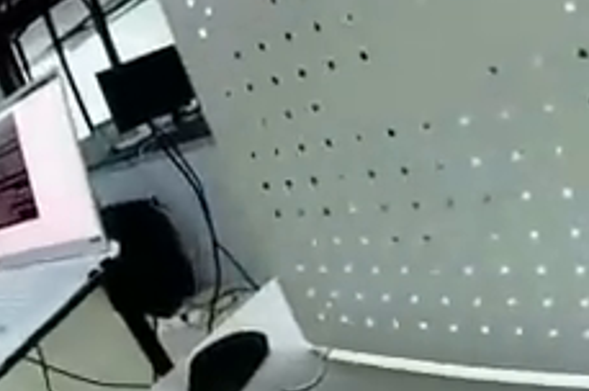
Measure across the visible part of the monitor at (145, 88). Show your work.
Actual size ~ 35.1 cm
Edge pixels: (135, 60), (158, 120)
Apparent size = sqrt((158 - 135)**2 + (120 - 60)**2) = 64 px
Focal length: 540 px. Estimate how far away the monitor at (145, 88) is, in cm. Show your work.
Depth = focal length * actual size / apparent size = 540 * 35.1 / 64 = 296.2 cm
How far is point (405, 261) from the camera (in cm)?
37.9
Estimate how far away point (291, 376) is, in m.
0.48
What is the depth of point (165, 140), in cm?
265.2
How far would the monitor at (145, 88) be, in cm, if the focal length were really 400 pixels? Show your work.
Depth = focal length * actual size / apparent size = 400 * 35.1 / 64 = 219.4 cm
